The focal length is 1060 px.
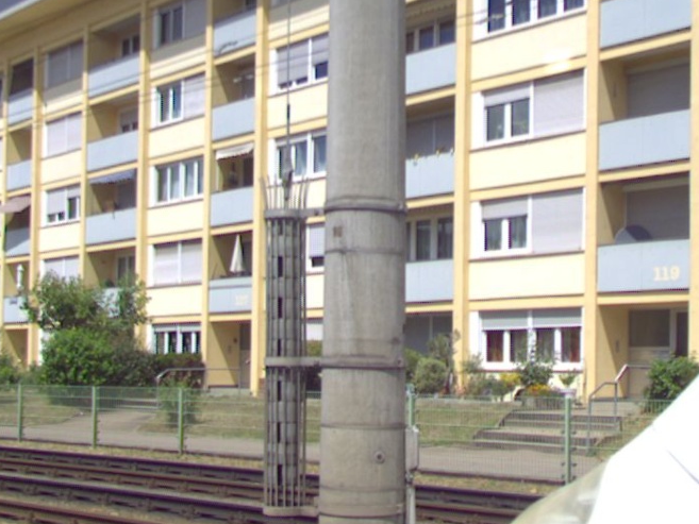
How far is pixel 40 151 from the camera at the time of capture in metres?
41.8

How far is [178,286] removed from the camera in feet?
114

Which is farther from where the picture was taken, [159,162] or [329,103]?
[159,162]

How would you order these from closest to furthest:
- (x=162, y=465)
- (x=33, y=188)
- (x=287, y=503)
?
1. (x=287, y=503)
2. (x=162, y=465)
3. (x=33, y=188)

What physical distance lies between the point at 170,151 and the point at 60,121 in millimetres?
7758

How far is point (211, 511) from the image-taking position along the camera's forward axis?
11.2m

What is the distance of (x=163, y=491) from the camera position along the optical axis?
536 inches

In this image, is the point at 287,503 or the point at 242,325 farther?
the point at 242,325

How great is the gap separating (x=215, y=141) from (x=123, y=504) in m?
22.4

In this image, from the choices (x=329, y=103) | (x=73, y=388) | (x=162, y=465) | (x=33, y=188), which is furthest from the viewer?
(x=33, y=188)

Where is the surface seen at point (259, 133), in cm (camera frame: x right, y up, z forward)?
(-284, 370, 3183)

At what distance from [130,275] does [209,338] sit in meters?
3.07

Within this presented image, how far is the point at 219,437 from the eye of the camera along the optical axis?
21.3 metres

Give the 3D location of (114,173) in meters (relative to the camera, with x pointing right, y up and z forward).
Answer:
(-8.45, 3.00, 37.64)

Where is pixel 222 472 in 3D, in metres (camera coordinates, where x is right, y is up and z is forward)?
(-1.95, -3.03, 15.52)

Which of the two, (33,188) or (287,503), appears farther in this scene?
(33,188)

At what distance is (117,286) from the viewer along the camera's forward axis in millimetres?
33174

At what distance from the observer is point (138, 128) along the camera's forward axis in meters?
36.4

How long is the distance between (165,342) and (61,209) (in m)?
8.65

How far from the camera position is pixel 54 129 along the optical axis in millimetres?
41410

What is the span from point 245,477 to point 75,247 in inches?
1032

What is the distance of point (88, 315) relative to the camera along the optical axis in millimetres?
30708

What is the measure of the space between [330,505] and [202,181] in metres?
22.8
